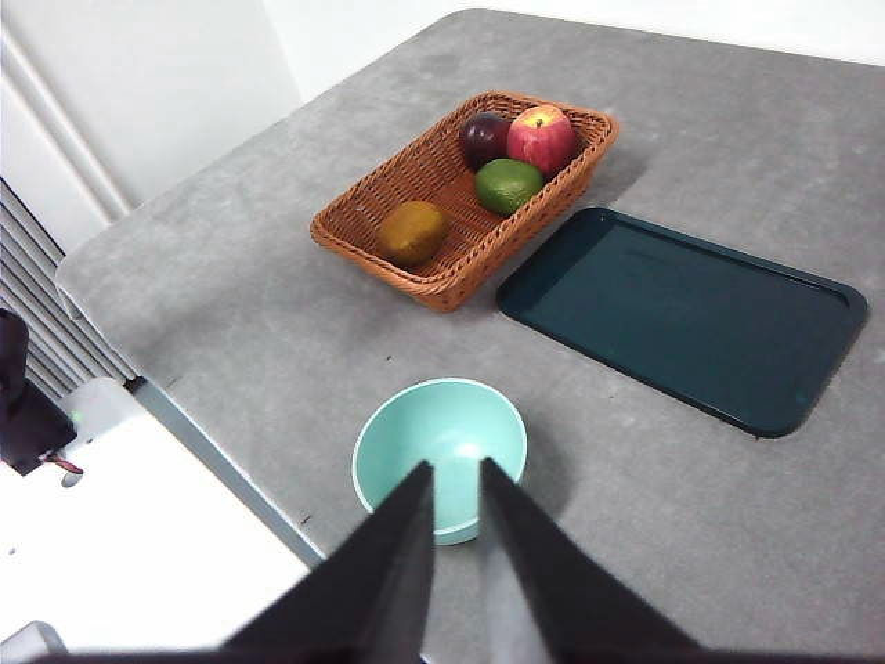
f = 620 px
How long would the tray at <683, 318> be if I held it up to a ruler? (in mm) Just the number. 268
Checking: how far is the green fruit at <509, 184> from the desk at <248, 318>? (in mm) Just the number. 293
How much distance separates the camera from the purple fruit at <484, 139>? (in mm) Just the number. 649
